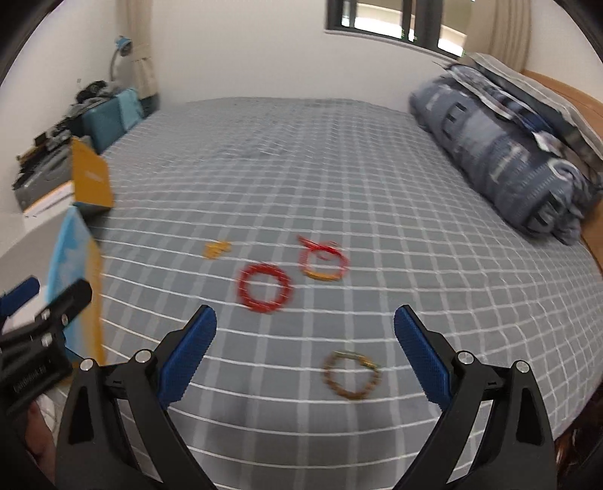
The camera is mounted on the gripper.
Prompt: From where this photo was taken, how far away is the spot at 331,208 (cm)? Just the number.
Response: 43.1

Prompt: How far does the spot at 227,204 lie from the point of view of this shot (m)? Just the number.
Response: 0.429

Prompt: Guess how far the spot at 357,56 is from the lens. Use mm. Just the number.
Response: 810

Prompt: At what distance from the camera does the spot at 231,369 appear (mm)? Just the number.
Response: 213

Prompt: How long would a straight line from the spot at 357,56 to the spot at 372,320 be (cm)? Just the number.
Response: 113.6

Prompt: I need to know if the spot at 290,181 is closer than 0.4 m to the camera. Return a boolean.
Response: false

